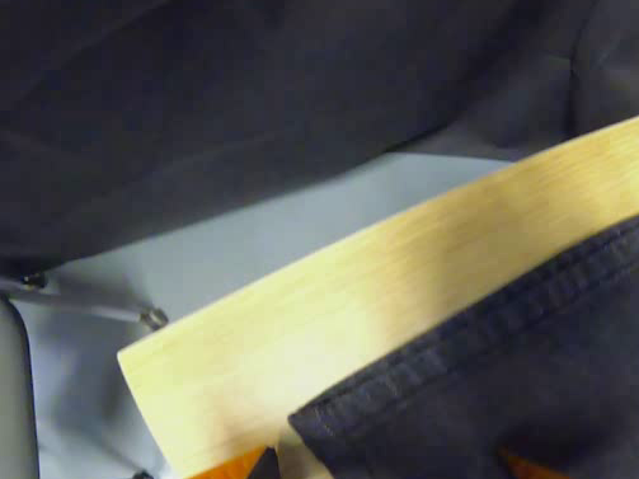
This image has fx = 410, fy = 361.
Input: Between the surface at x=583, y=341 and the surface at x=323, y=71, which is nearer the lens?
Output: The surface at x=583, y=341.
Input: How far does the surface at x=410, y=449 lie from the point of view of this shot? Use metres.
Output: ~0.138 m.
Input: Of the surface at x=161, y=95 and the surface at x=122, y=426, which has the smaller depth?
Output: The surface at x=161, y=95.
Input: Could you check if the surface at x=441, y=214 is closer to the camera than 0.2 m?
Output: Yep.
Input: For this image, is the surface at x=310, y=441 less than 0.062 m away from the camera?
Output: Nope.
